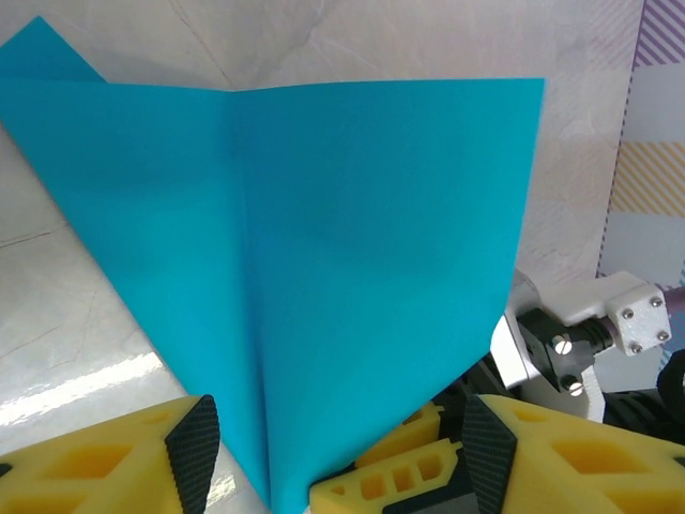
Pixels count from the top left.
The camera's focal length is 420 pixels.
Q1. If the end effector should aim straight at the teal paper near 305,243, what in-plane move is needed?
A1. left: 1.1 centimetres and up: 1.3 centimetres

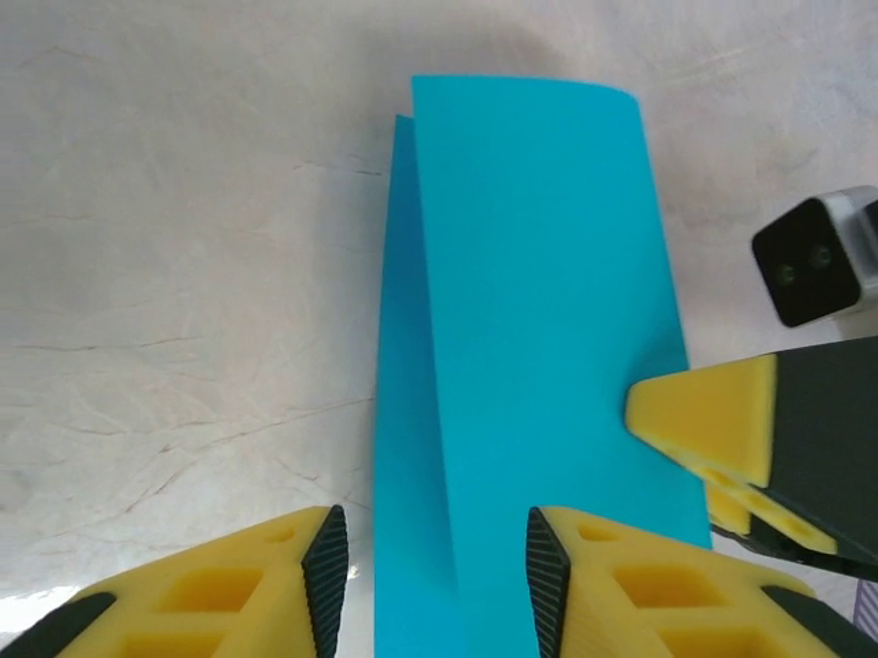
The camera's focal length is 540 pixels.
Q2. If the end effector should aim straight at the teal paper near 553,305, what in-plane move is needed?
A2. right: 3.7 centimetres and up: 0.7 centimetres

